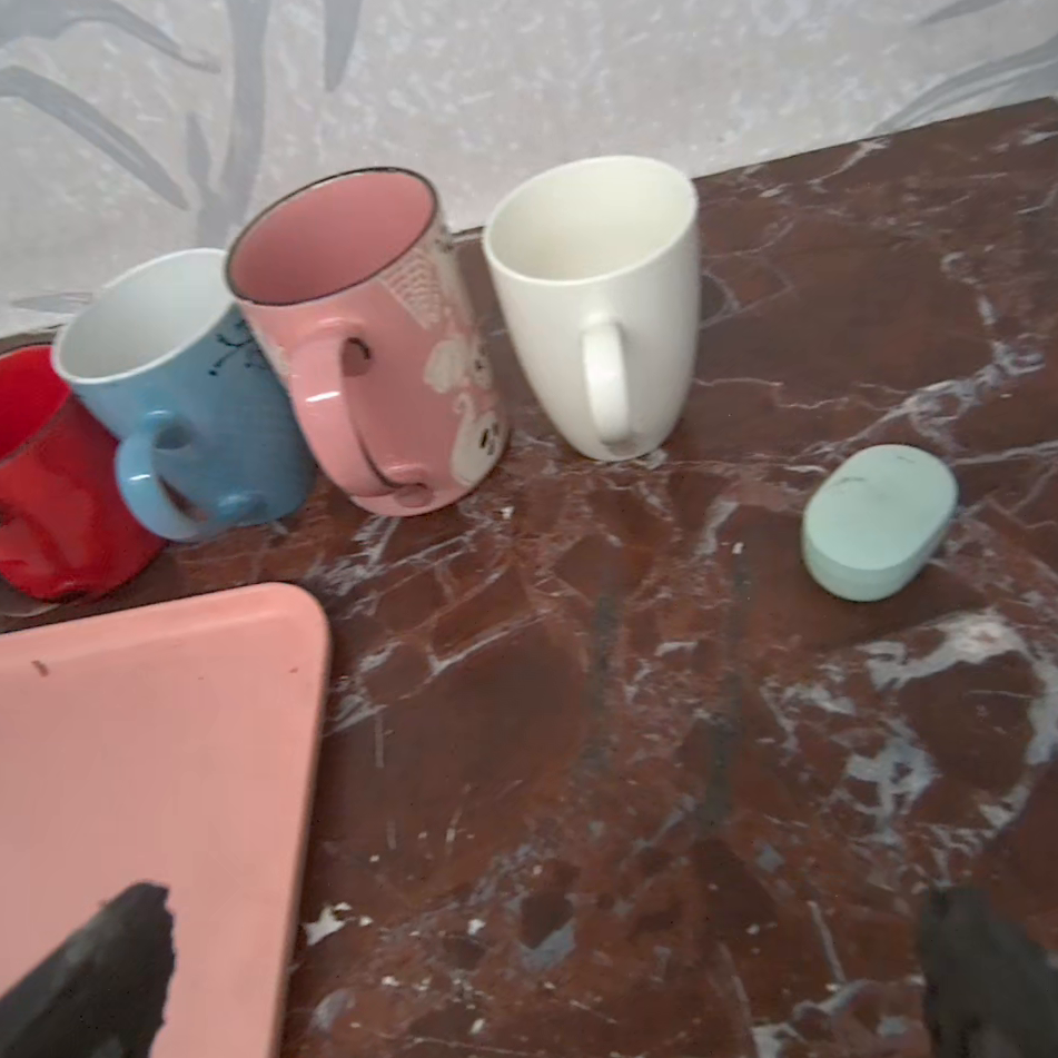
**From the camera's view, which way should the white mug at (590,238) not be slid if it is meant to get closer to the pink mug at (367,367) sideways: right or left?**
right

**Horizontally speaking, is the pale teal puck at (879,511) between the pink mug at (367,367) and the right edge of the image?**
yes

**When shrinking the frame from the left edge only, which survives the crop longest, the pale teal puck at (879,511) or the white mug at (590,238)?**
the pale teal puck

